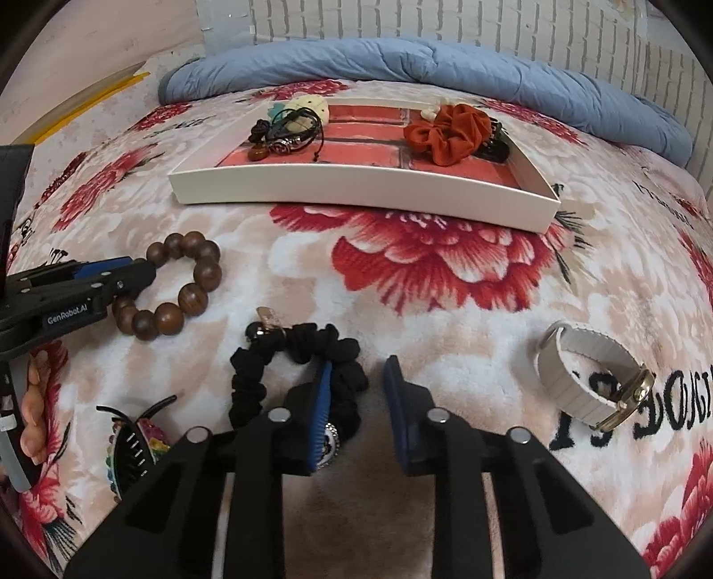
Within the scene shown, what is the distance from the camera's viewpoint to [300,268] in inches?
6.52

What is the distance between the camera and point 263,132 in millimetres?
256

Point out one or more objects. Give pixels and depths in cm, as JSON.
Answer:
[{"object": "black scrunchie", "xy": [303, 369], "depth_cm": 12.4}]

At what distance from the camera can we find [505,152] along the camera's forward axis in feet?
0.81

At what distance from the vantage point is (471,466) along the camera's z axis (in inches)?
2.03

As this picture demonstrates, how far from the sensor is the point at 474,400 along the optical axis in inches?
4.43

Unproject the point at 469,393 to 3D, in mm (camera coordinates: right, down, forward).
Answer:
(53, 48, 115)

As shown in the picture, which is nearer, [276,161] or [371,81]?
[276,161]

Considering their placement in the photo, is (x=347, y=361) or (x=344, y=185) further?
(x=344, y=185)

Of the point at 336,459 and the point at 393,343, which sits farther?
the point at 393,343

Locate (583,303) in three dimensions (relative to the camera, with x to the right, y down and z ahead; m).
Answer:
(0.161, 0.008, 0.146)

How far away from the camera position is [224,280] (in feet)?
0.53

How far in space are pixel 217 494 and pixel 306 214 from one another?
18.5 centimetres

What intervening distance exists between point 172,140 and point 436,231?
0.51 m

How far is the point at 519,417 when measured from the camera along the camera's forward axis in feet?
0.34

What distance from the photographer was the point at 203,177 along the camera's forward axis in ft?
0.61

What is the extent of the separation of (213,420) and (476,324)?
0.470ft

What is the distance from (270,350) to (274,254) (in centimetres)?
7.4
